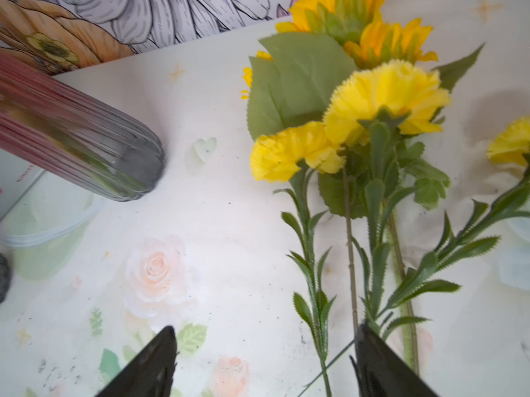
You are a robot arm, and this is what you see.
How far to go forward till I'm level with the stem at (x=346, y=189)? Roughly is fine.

approx. 12 centimetres

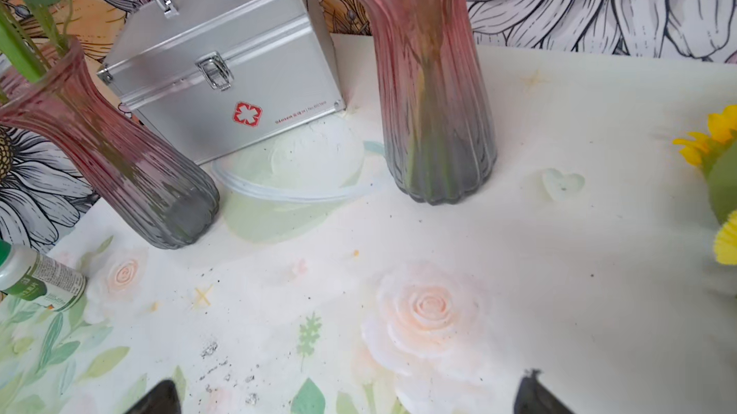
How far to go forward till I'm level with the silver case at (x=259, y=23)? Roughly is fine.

approx. 35 centimetres

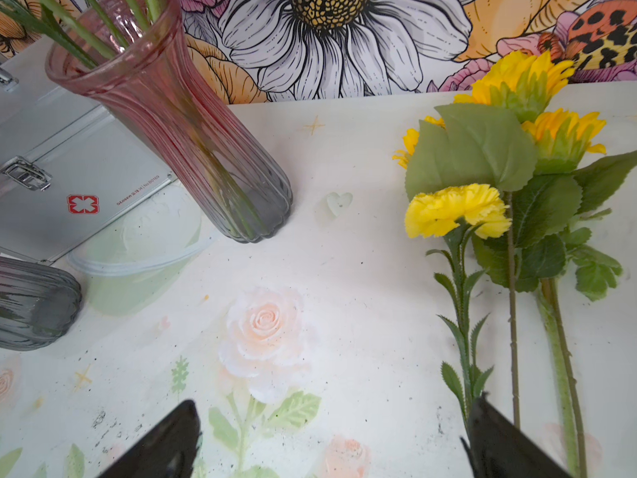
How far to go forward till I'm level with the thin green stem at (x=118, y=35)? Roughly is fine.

approx. 19 centimetres

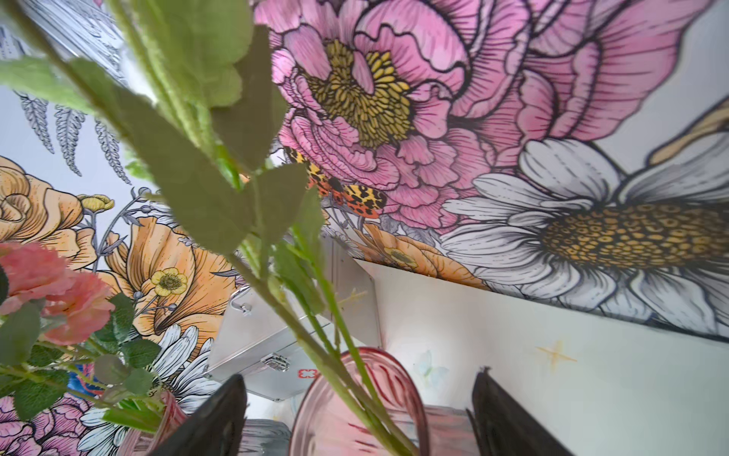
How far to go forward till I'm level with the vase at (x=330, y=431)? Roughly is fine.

approx. 4 centimetres

